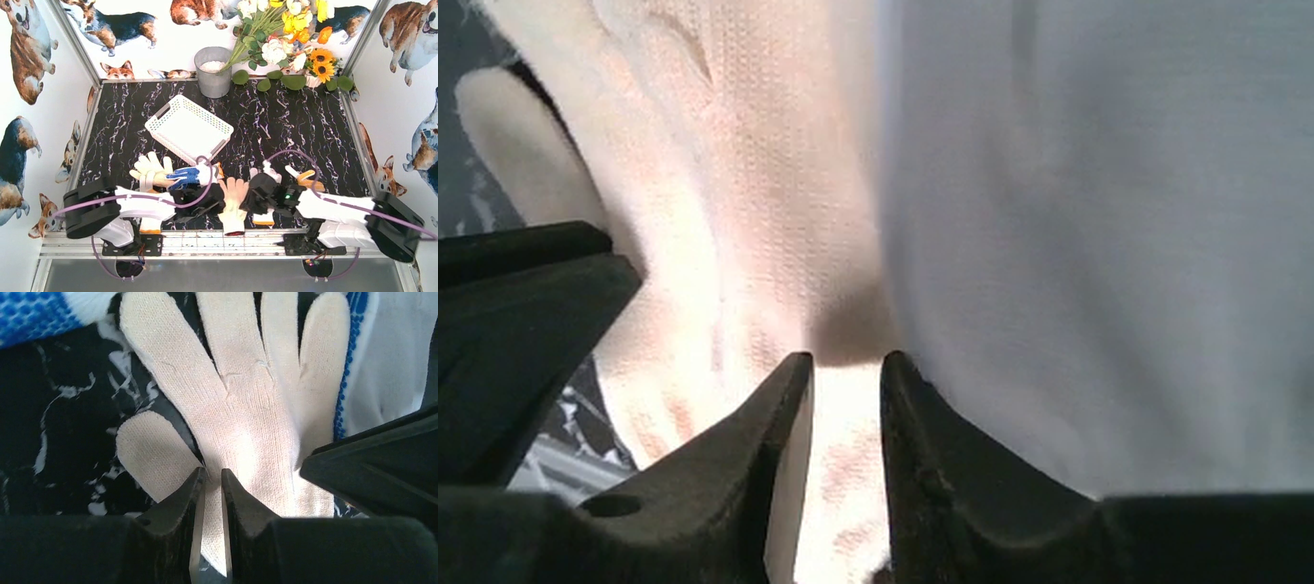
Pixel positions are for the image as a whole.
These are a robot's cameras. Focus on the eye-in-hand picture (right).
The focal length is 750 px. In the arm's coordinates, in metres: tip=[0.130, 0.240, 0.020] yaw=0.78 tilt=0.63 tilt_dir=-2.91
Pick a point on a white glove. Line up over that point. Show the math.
White glove: at (773, 150)
Spot straight below the gripper: (856, 361)
Error right in the picture ≈ -0.016 m
Error up in the picture ≈ 0.042 m
Picture right, in the arm's axes = (cos(yaw), sin(yaw)) = (cos(0.78), sin(0.78)) = (0.711, 0.703)
Picture up, in the arm's axes = (-sin(yaw), cos(yaw)) = (-0.703, 0.711)
Move = error right × picture right + error up × picture up = -0.016 × (0.711, 0.703) + 0.042 × (-0.703, 0.711) = (-0.041, 0.019) m
Goal = tip + move = (0.130, 0.240) + (-0.041, 0.019) = (0.089, 0.259) m
Length of the move = √((-0.041)² + 0.019²) = 0.045 m
Lined up before the move (within 0.02 m)? 0.045 ≥ 0.02, so no
